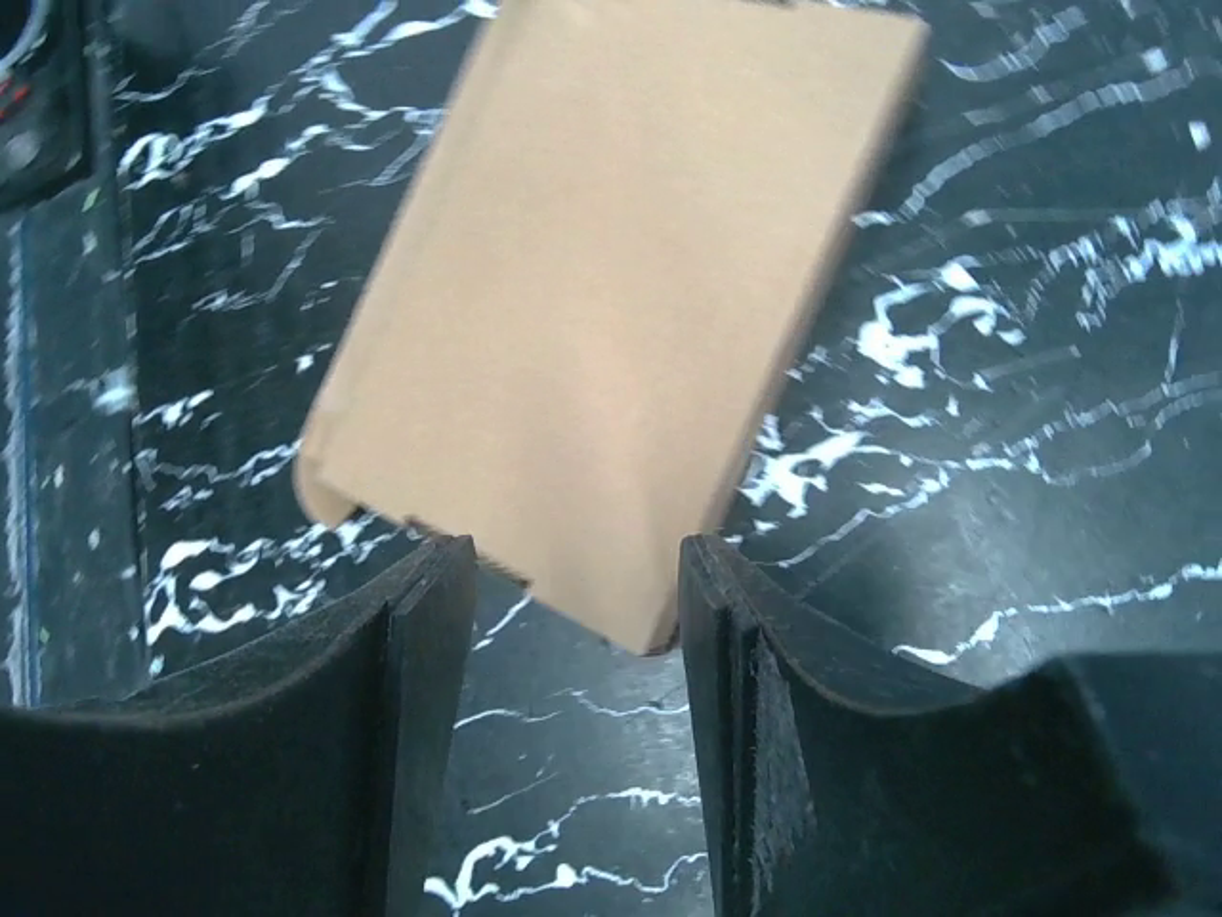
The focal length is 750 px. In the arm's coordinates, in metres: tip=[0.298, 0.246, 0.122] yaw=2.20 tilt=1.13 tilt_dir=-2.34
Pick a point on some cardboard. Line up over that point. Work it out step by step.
Cardboard: pixel (583, 316)
Where the gripper would land: (660, 574)
Offset right in the image: about -0.022 m
Offset up in the image: about 0.080 m
Image right, in the arm's axes = (cos(yaw), sin(yaw)) = (cos(2.20), sin(2.20)) = (-0.589, 0.808)
Image up, in the arm's axes = (-sin(yaw), cos(yaw)) = (-0.808, -0.589)
Move = offset right * image right + offset up * image up = -0.022 * (-0.589, 0.808) + 0.080 * (-0.808, -0.589) = (-0.052, -0.065) m
New position = tip + move = (0.298, 0.246) + (-0.052, -0.065) = (0.246, 0.181) m
Distance to move = sqrt((-0.052)^2 + (-0.065)^2) = 0.083 m
Lined up before moving (within 0.02 m)? 0.083 >= 0.02, so no
